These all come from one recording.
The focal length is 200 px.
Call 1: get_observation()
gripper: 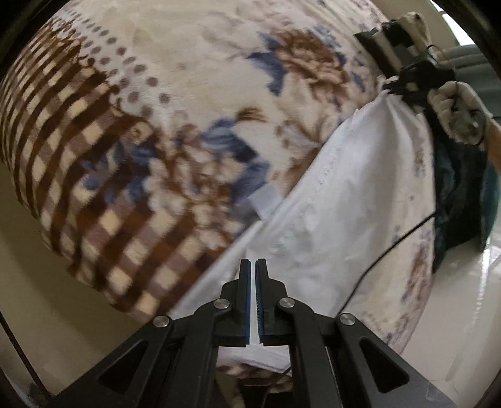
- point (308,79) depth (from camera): 18.8 cm.
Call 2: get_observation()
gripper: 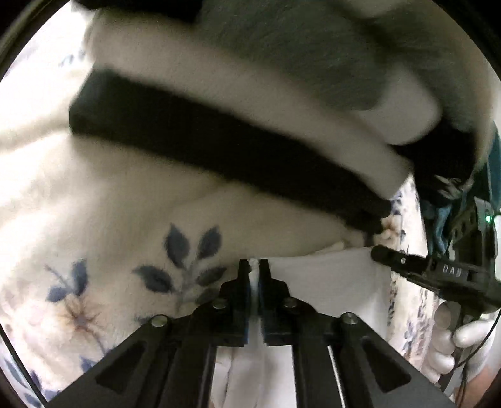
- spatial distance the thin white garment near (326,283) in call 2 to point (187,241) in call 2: 12.0 cm.
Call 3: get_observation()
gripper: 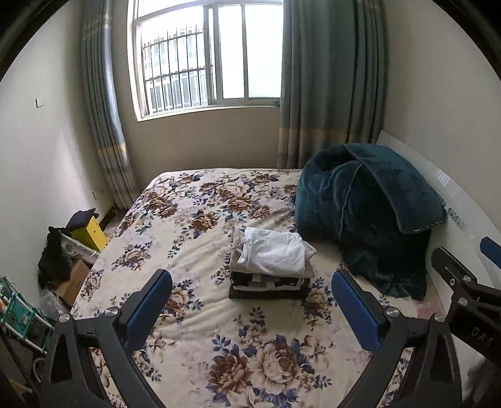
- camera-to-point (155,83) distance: 155.0 cm.
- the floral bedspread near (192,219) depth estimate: 110.0 cm.
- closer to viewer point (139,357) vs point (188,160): Point (139,357).
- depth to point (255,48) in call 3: 128.5 cm.
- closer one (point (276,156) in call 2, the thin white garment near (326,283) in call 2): Point (276,156) in call 2.
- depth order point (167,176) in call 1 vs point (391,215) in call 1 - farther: Point (391,215) in call 1.
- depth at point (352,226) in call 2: 17.9 cm.
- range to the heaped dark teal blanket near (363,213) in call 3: 82.6 cm.
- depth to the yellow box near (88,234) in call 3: 123.9 cm.
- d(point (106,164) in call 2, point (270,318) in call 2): 12.6 cm.
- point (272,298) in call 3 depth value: 70.1 cm.
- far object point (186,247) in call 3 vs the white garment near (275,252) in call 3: Point (186,247) in call 3.
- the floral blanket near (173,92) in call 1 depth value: 12.8 cm.
